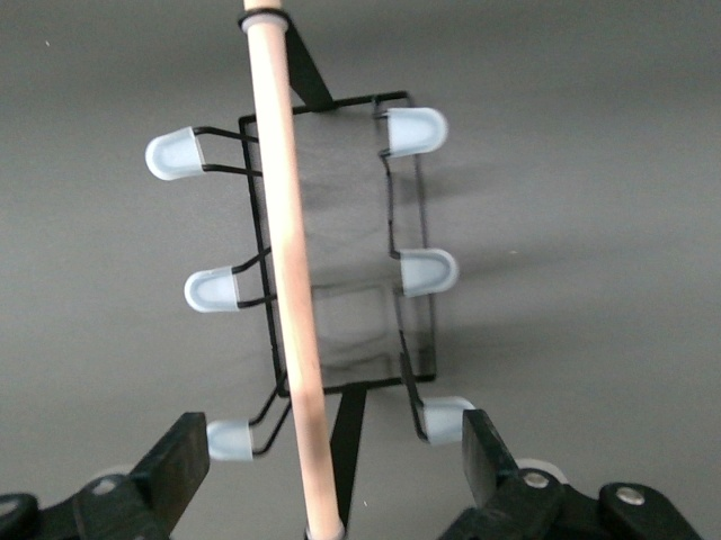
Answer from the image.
Judging from the image, how far is the spot at pixel (612, 128) from the wooden handle @ (287, 271)? Answer: 28.9 cm
Give the depth of the spot at pixel (15, 233) relative to the camera. Answer: 36.1 cm
At what distance from the camera does the wooden handle @ (287, 271) appear? Answer: 17.6 cm
What's the depth of the spot at pixel (186, 335) in this frame? Answer: 36.7 cm
Guess how far the spot at pixel (573, 99) is from the lens. Answer: 32.8 cm
Find the distance between the spot at pixel (114, 252) and the camera. Answer: 36.0 cm
